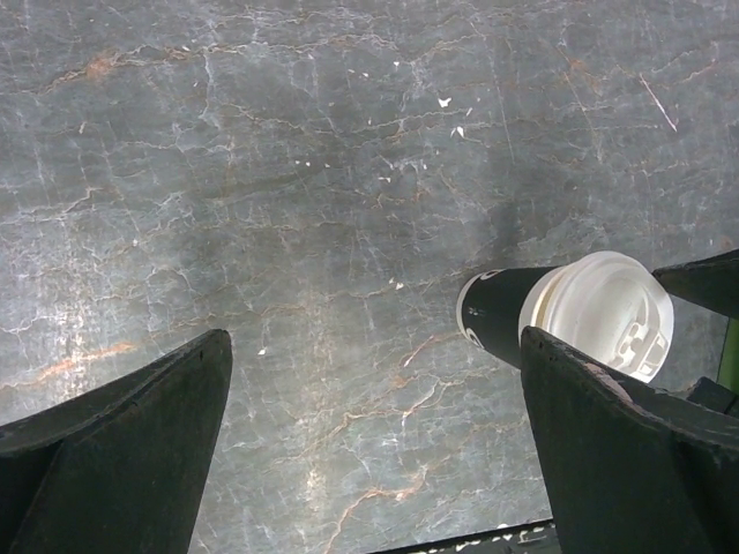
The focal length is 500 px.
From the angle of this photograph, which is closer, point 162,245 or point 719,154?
point 162,245

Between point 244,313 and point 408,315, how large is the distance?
0.12 metres

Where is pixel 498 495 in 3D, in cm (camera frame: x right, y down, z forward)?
(11.1, 18.8, 42.4)

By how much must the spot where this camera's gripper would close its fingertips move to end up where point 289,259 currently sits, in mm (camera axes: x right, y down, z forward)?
(-56, -31, 196)

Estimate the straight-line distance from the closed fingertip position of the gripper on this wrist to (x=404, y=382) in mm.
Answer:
244

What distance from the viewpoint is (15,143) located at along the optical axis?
0.28 metres

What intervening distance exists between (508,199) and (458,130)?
0.07 metres

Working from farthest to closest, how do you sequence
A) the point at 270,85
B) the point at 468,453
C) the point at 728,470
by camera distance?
the point at 468,453 → the point at 270,85 → the point at 728,470

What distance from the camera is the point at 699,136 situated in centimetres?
48.2

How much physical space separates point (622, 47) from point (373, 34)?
24.1 cm

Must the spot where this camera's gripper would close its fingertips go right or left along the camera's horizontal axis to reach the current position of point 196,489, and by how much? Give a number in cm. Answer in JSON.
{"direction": "left", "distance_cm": 4.4}

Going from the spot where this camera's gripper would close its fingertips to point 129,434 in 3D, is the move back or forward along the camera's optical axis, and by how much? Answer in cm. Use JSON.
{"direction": "back", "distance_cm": 5.9}

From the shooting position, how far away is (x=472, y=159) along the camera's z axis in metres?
0.39

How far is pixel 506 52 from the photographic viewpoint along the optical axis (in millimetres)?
395

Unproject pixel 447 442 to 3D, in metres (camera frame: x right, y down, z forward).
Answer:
(0.063, 0.134, 0.402)

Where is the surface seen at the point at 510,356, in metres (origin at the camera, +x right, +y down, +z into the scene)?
(0.095, 0.053, 0.333)

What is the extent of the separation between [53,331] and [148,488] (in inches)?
9.75

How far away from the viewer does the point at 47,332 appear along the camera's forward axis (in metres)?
0.30

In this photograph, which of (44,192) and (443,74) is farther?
(443,74)

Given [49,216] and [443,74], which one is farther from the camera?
[443,74]

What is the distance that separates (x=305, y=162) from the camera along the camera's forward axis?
34.4 centimetres

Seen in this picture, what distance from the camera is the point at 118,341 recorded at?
31.0cm

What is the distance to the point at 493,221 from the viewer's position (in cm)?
40.3

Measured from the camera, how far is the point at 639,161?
456mm

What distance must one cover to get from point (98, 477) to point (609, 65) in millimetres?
489

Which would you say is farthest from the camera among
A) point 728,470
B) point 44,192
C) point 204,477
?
point 44,192

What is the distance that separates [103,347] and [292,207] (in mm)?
148
